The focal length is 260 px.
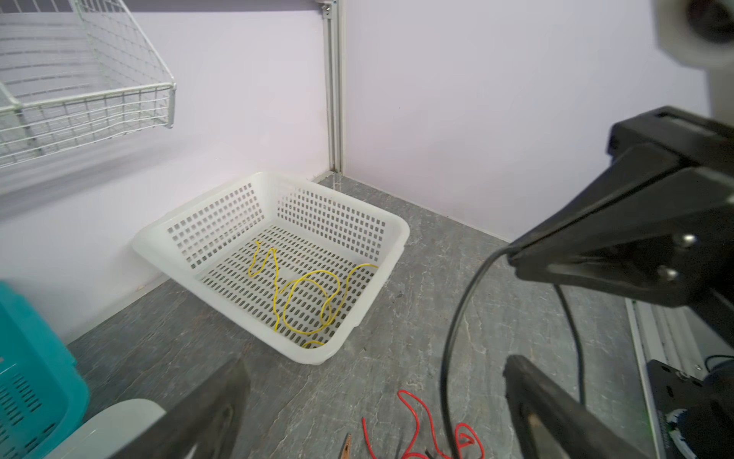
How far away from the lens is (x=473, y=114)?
54.5 centimetres

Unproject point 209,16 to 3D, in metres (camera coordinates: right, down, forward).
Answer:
(-0.256, -0.309, 0.406)

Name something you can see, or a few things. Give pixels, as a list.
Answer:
- yellow cable (310, 293)
- black cable (457, 318)

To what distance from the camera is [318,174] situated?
0.77 m

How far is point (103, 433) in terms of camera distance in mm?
208

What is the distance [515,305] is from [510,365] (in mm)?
428

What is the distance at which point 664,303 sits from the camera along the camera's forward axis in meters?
0.12

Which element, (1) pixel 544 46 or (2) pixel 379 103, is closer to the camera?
(1) pixel 544 46

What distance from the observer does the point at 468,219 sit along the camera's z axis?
0.66 meters

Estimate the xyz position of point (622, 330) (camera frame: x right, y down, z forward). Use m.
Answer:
(0.416, 0.162, 0.426)

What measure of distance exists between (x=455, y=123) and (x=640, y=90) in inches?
11.46

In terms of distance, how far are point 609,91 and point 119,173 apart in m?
0.78

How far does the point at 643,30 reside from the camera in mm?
378

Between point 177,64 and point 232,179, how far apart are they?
0.661ft

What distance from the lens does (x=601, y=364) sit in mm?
382

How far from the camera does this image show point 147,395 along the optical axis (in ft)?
1.04

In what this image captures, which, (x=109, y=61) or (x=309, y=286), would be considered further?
(x=309, y=286)

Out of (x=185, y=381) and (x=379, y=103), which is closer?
(x=185, y=381)
